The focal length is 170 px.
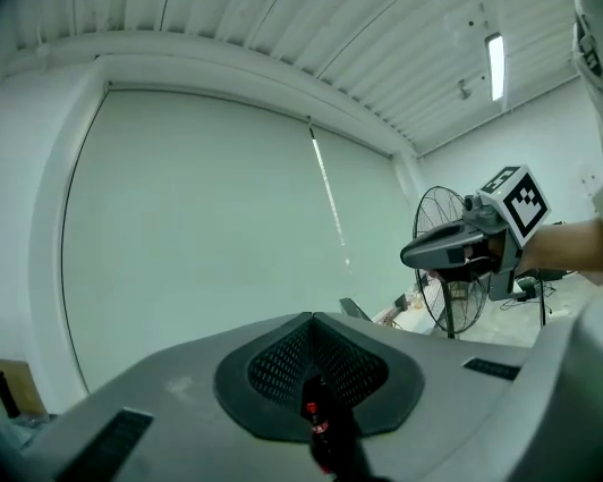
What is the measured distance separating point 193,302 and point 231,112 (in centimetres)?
122.6

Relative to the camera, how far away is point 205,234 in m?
0.787

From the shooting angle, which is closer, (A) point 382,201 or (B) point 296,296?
(B) point 296,296

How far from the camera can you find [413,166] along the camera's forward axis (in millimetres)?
2413

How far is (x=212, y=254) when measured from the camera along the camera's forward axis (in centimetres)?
78.8

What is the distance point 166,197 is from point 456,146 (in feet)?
12.895

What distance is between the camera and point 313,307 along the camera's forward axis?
3.416ft

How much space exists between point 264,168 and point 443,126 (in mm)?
3197

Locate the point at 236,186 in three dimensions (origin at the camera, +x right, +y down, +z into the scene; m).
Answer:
(-0.378, -0.311, 0.924)

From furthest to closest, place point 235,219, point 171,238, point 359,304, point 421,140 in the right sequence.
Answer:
1. point 421,140
2. point 359,304
3. point 235,219
4. point 171,238

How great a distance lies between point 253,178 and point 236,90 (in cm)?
77.1

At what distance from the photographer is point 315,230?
118.6 centimetres

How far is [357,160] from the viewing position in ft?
5.745

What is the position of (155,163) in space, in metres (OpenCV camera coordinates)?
(-0.760, -0.386, 0.683)

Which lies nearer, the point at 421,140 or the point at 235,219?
the point at 235,219

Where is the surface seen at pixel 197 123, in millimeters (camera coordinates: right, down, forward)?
(-658, -728, 840)

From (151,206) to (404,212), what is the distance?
2628 mm

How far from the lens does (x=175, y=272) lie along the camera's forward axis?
0.677 m

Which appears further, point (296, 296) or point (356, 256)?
point (356, 256)

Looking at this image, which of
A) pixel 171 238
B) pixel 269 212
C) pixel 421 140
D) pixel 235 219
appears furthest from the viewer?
pixel 421 140

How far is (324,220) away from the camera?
125.4 cm

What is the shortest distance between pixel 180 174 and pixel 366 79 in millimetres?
1914

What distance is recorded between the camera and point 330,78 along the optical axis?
123.8 cm
